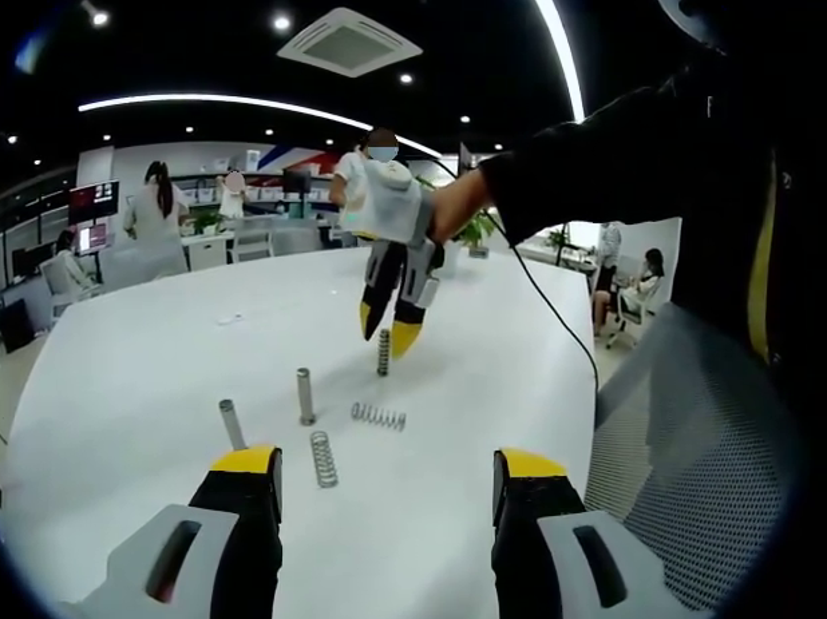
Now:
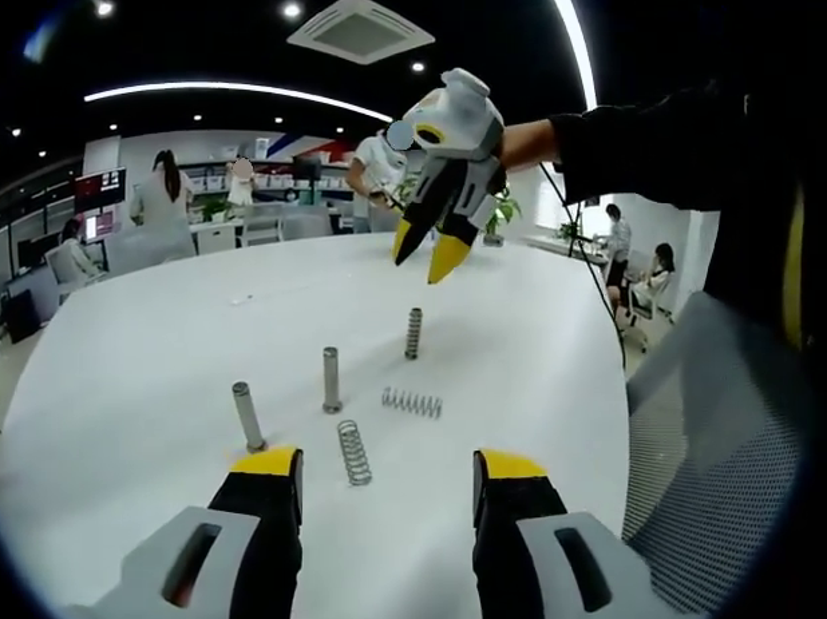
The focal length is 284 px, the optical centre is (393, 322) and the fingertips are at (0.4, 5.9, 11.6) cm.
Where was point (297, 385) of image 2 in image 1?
[280, 394]
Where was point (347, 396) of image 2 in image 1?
[320, 410]
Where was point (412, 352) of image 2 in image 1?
[383, 369]
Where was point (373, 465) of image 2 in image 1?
[340, 470]
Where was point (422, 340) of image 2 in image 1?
[392, 358]
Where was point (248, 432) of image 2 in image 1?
[234, 442]
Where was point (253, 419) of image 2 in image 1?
[238, 431]
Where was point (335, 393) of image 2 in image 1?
[309, 408]
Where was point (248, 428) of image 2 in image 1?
[234, 439]
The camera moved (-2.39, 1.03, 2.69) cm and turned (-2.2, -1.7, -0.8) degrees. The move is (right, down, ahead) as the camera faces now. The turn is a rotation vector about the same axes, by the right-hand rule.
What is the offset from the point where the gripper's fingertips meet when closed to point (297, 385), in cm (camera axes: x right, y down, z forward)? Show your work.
In image 1: (280, 394)
Lens distortion: small
Without the rotation = (280, 394) rotated by (2.2, 1.7, 0.8) degrees = (290, 380)
Parallax in x = 290 − 297 = -7 px, too small to triangulate
Depth ≈ 25.9 cm
Right of the camera ≈ -9.2 cm
Down from the camera ≈ 6.1 cm
Offset = (right, down, depth) − fingertips = (-9.2, 6.1, 25.9) − (0.4, 5.9, 11.6) = (-9.6, 0.2, 14.3) cm
Between the fingers? no
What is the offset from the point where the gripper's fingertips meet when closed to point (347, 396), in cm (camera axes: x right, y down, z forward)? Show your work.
In image 1: (320, 410)
Lens distortion: too large to triangulate
Depth ≈ 25.2 cm
Right of the camera ≈ -4.2 cm
Down from the camera ≈ 6.8 cm
Offset = (right, down, depth) − fingertips = (-4.2, 6.8, 25.2) − (0.4, 5.9, 11.6) = (-4.6, 0.9, 13.6) cm
Between the fingers? no
